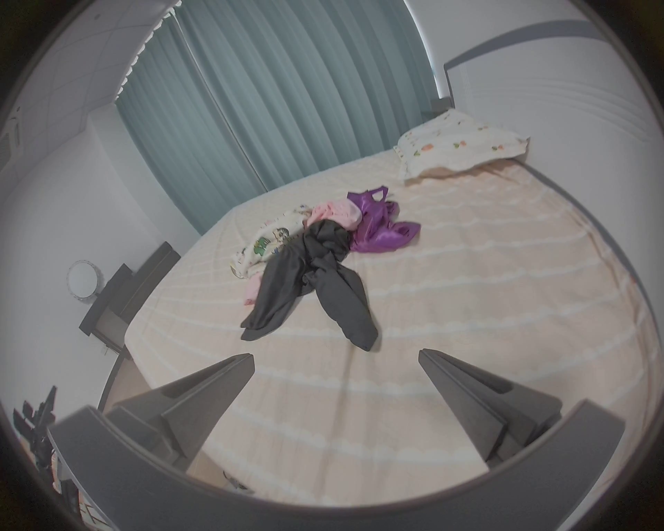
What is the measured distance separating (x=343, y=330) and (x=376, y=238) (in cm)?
19.4

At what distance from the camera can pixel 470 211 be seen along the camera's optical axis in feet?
1.119

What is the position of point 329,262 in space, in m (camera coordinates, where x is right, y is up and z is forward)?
(-0.004, 0.007, 0.369)

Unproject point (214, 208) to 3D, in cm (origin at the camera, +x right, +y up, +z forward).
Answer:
(-155.0, 76.3, 205.7)

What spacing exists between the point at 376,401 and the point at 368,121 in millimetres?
1614

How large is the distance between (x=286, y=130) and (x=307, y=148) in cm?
24.4

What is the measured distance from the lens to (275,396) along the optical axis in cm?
22.8

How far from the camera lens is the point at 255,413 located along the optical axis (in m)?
0.213

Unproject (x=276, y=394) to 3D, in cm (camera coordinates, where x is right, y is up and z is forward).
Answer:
(-8.4, -19.5, 23.0)

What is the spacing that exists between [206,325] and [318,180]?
947mm

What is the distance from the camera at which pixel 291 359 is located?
268mm

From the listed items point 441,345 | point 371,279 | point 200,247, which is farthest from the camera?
point 200,247

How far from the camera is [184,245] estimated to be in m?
2.242

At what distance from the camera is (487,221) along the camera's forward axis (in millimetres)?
301

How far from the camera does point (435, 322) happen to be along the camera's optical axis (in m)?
0.221

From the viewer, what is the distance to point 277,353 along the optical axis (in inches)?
11.22

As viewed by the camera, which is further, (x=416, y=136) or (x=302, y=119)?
(x=302, y=119)

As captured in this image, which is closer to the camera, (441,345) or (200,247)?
(441,345)

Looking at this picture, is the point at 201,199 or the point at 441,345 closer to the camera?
the point at 441,345

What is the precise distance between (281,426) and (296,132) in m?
1.745

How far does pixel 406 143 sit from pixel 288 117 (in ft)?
3.464

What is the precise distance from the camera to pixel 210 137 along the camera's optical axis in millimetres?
1354

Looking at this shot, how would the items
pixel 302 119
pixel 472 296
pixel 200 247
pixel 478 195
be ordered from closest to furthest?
pixel 472 296, pixel 478 195, pixel 200 247, pixel 302 119
